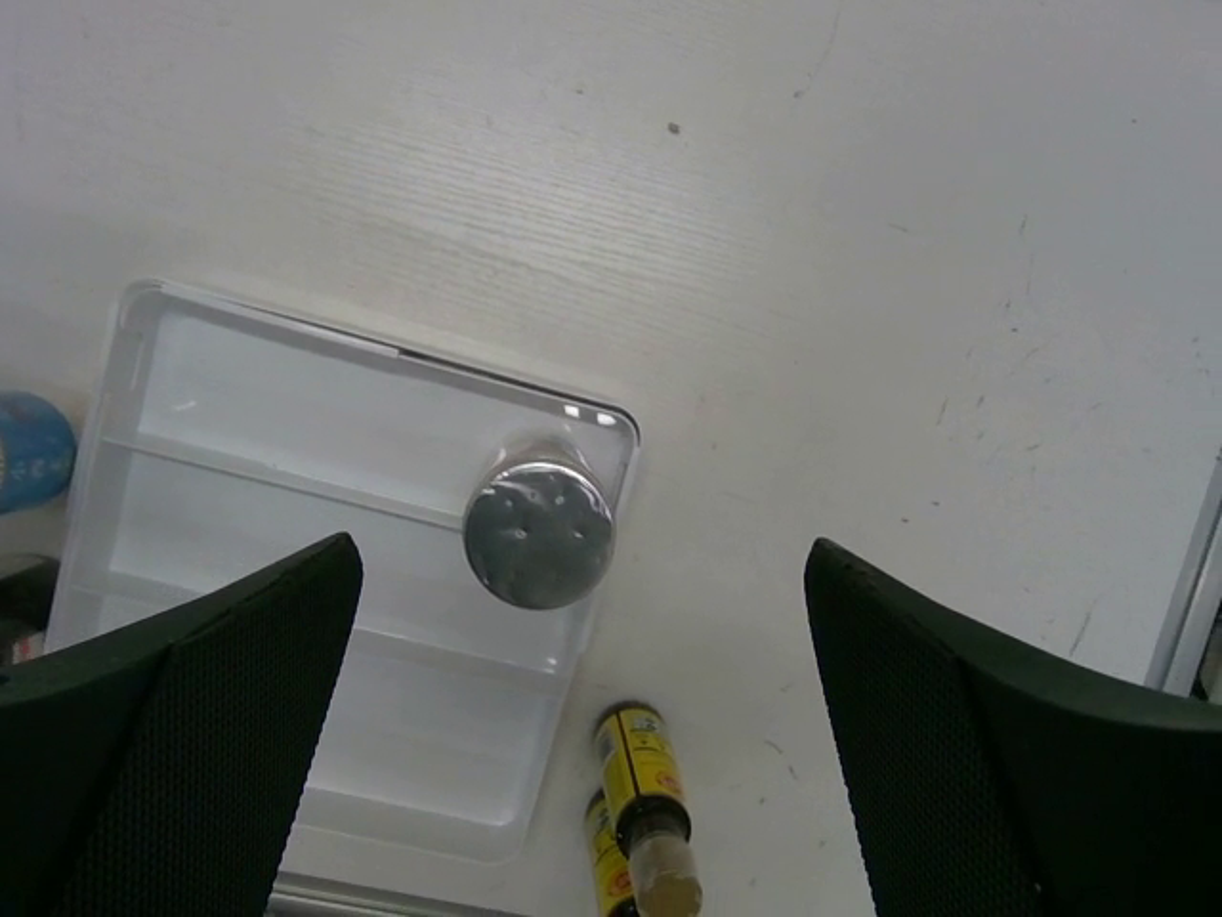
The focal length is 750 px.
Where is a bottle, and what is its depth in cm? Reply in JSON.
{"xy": [642, 788], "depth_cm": 35.9}
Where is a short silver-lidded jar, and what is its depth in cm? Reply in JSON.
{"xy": [541, 524], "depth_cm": 27.9}
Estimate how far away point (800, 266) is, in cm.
43.0
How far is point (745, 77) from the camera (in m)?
0.41
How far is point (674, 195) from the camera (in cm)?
41.9
